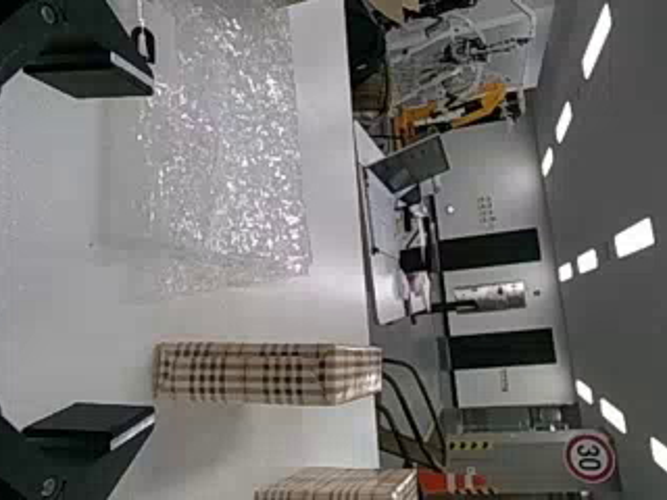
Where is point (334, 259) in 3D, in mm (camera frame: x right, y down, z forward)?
(2, 12, 598)

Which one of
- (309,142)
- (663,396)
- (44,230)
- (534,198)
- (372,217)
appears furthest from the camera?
(534,198)

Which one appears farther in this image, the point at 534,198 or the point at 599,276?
the point at 534,198

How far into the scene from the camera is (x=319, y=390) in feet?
0.721

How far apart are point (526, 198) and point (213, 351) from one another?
10450 mm

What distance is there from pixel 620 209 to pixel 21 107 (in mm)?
6183

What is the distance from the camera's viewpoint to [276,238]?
37.0cm

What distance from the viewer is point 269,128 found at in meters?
0.387

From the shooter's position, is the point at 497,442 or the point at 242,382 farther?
the point at 497,442

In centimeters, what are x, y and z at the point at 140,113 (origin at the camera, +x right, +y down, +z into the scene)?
(-10.3, -7.3, 24.9)

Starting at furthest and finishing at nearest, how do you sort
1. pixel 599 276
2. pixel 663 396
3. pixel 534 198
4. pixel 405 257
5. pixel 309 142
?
pixel 534 198, pixel 599 276, pixel 663 396, pixel 405 257, pixel 309 142

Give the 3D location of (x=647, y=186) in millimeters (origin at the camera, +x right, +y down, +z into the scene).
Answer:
(3179, -646, 4331)

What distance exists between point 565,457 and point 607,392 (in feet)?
10.345

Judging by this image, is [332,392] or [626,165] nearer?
[332,392]

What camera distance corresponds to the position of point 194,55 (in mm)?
298

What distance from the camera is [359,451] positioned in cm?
59.2

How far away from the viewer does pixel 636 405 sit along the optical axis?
540.3 cm

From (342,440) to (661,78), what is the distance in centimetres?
459.6

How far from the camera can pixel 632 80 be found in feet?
14.166

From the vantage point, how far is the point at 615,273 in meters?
5.622

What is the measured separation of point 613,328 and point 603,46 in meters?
3.710

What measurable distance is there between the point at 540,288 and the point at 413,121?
5144 mm

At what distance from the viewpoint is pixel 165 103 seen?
264mm
